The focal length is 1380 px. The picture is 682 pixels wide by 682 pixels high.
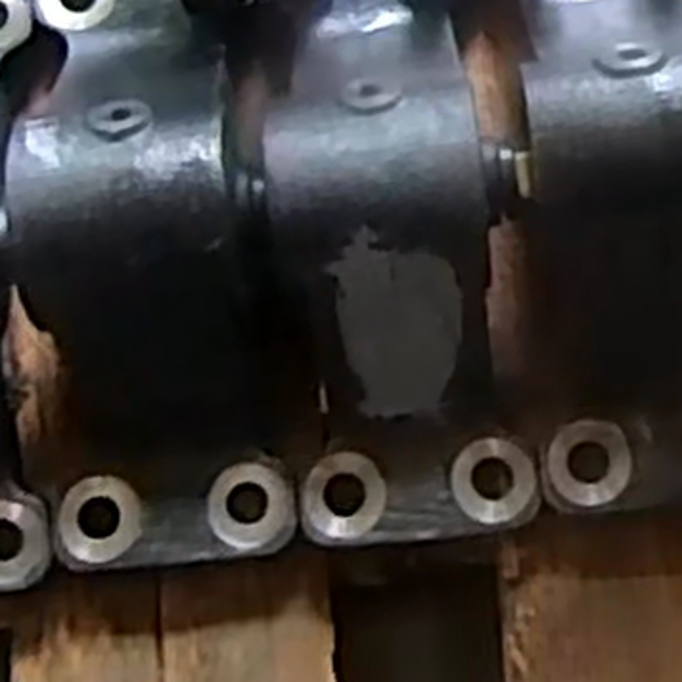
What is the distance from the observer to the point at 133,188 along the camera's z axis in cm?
43.0

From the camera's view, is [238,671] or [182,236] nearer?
[182,236]

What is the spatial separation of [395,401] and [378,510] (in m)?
0.04

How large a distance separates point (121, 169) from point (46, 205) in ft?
0.08

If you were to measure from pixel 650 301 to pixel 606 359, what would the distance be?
0.99 inches

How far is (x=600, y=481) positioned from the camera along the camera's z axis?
0.47 metres

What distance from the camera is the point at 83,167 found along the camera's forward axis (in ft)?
1.41

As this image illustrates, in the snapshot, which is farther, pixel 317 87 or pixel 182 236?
pixel 317 87

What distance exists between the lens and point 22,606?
502 mm

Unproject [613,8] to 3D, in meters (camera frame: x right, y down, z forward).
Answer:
(0.097, -0.117, 0.475)

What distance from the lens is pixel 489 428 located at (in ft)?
1.58

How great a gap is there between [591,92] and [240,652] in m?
0.23

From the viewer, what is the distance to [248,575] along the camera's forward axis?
1.631 ft

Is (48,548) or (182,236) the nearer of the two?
(182,236)

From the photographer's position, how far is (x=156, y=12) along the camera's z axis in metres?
0.50

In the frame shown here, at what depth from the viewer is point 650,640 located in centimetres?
48.2

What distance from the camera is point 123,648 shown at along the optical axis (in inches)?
19.45

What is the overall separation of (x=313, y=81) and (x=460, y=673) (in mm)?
280

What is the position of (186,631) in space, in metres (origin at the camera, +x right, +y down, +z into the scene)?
(-0.053, 0.100, 0.496)

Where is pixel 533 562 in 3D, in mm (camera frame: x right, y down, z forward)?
(68, 77, 491)

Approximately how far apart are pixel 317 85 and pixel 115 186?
3.44 inches
